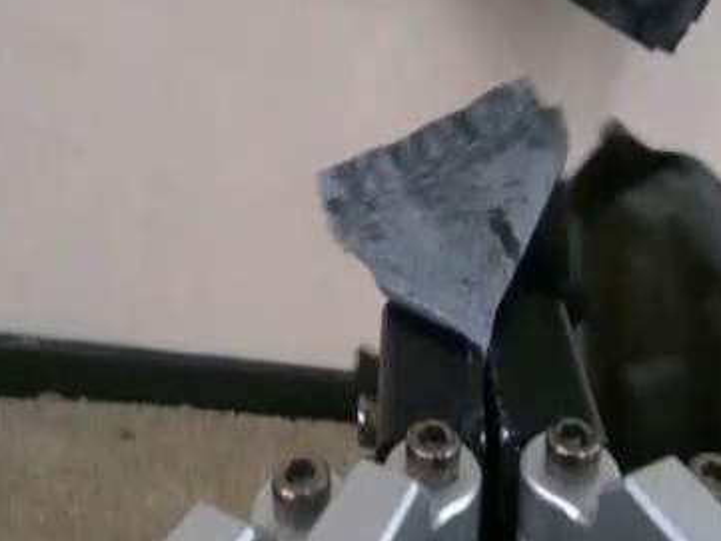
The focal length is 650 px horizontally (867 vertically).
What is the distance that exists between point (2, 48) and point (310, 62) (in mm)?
221

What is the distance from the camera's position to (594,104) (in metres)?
0.598

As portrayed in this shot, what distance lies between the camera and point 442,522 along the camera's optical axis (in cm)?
8.9

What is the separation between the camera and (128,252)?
578mm

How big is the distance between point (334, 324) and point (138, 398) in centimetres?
19.7

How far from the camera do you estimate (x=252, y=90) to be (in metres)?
0.531

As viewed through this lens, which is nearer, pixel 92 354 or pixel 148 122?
pixel 148 122

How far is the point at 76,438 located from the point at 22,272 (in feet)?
0.407

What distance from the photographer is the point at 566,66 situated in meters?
0.576

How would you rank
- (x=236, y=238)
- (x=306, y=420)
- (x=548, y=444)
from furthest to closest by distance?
(x=306, y=420) > (x=236, y=238) > (x=548, y=444)

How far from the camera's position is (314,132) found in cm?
55.8

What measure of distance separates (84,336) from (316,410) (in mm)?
234

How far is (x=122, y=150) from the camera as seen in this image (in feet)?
1.750

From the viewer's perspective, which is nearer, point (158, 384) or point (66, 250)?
point (66, 250)

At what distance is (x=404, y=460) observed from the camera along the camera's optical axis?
0.095 meters

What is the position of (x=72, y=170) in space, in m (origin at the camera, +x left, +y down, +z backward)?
(0.227, -0.059, -0.532)

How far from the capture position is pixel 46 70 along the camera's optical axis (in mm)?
493

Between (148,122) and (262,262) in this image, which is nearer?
(148,122)

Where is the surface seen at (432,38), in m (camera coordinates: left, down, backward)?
(-0.062, -0.144, -0.540)

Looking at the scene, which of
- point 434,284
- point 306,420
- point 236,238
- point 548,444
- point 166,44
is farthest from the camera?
point 306,420

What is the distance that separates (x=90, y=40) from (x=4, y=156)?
101 mm

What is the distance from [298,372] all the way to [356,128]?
215mm

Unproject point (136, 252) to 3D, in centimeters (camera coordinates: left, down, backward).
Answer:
(19.2, -1.1, -57.9)
